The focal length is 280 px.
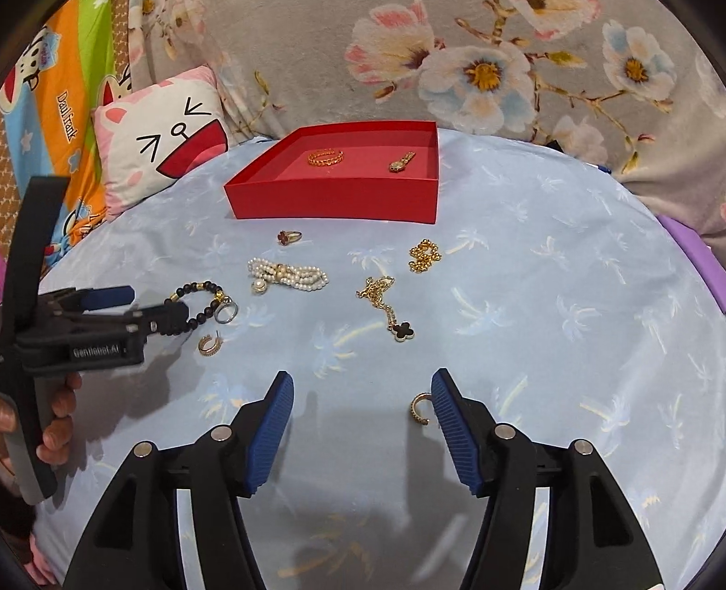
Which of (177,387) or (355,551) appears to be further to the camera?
(177,387)

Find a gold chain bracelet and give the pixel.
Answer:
(325, 158)

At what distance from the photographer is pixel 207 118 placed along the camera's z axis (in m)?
0.504

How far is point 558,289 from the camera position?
0.643 feet

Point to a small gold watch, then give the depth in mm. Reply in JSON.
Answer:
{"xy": [400, 163], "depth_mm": 368}

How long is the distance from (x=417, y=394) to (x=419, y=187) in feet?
0.609

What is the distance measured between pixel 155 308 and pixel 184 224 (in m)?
0.247

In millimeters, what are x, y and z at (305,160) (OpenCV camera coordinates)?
(-95, -225, 434)

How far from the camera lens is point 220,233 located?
30.0 cm

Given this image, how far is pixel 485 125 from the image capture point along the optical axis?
17.60 inches

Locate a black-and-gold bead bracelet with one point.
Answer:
[195,300]

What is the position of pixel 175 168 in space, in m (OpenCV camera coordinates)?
(-0.420, -0.288, 0.492)

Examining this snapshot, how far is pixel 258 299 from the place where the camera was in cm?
21.1

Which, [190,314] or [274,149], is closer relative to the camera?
[190,314]

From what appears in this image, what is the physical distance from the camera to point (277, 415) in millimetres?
94

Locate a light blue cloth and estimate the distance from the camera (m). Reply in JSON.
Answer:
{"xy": [545, 319], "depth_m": 0.176}

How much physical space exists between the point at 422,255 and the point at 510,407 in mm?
142

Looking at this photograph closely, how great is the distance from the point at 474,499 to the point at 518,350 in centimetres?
9.7

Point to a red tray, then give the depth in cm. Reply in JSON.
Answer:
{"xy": [334, 200], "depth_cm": 27.7}

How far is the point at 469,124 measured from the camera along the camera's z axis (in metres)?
0.461

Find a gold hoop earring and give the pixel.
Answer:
[421,408]

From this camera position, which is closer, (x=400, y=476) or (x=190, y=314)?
(x=400, y=476)

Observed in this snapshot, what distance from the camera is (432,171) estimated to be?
0.355m
